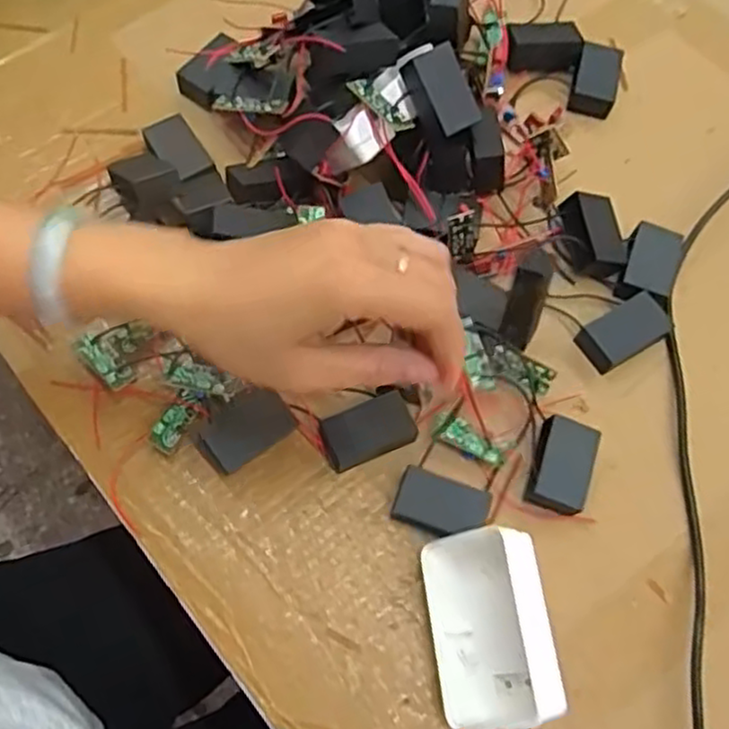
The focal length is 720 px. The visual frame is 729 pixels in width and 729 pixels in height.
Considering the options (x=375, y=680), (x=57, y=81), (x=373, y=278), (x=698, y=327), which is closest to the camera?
(x=373, y=278)

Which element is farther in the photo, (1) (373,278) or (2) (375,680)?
(2) (375,680)

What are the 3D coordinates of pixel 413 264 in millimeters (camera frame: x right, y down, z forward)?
(20, -42, 312)

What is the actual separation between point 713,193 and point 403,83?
0.208 m

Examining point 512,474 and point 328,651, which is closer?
point 328,651

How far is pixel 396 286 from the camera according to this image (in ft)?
0.968

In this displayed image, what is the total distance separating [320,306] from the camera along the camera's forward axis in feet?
0.950

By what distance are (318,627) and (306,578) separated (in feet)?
0.086

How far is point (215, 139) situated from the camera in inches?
19.27

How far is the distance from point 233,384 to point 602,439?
0.213 meters

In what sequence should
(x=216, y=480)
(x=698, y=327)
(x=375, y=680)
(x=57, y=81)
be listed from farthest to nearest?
1. (x=57, y=81)
2. (x=698, y=327)
3. (x=216, y=480)
4. (x=375, y=680)

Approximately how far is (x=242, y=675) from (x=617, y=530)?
0.711ft

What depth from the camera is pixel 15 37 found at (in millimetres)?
513

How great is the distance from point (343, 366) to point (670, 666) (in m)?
0.234

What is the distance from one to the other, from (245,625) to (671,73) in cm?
48.1

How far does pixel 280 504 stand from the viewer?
39.0 centimetres

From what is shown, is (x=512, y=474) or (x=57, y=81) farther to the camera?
(x=57, y=81)

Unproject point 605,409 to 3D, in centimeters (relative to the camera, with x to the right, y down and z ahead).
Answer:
(14.0, 2.7, 42.6)

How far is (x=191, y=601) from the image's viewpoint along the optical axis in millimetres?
368

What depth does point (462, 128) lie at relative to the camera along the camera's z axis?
1.442 feet

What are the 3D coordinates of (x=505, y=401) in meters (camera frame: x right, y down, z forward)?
(0.081, 0.022, 0.420)

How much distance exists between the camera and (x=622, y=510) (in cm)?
40.2

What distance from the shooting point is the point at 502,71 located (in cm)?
51.4
